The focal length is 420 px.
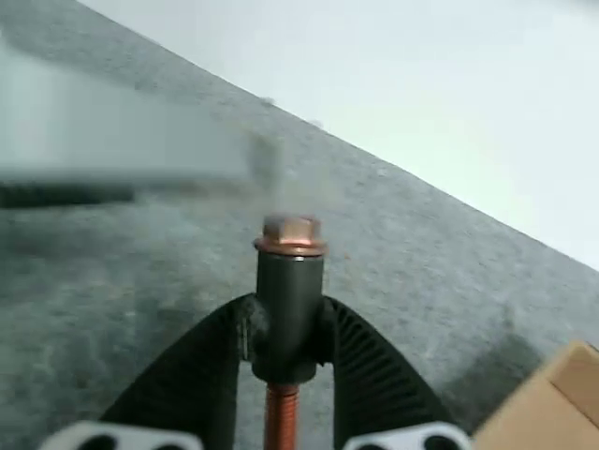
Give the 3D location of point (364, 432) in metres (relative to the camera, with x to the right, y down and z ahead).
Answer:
(0.010, 0.038, 0.077)

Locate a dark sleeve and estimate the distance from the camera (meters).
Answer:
(288, 300), 0.113 meters

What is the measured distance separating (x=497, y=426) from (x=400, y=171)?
0.991ft

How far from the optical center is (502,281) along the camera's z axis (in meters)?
0.357

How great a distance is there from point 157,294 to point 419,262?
202 mm

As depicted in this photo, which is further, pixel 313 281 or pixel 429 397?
pixel 313 281

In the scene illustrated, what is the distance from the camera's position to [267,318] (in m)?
0.114

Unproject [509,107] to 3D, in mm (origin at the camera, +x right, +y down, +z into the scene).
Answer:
(183, -109, 392)

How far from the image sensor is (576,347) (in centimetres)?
25.7

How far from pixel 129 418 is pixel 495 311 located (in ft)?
1.003

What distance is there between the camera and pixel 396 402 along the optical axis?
8.4 centimetres

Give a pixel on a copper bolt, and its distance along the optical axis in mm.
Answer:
(291, 233), 116 mm

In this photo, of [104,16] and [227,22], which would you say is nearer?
[227,22]

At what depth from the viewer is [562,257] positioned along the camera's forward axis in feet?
1.383

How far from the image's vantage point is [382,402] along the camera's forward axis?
0.276ft

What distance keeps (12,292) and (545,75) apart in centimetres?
42.1

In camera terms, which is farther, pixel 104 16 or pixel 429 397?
pixel 104 16

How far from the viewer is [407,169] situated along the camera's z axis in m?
0.457

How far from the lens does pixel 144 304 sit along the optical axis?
0.762ft
